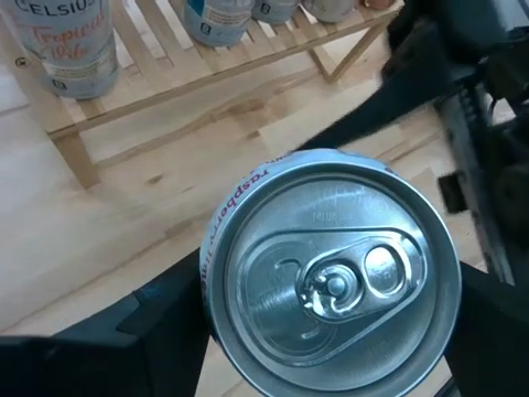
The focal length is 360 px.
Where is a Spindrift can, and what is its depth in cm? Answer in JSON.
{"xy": [332, 270], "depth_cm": 7.7}
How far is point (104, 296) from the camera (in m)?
0.388
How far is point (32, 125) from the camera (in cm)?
40.0
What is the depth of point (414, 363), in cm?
7.9
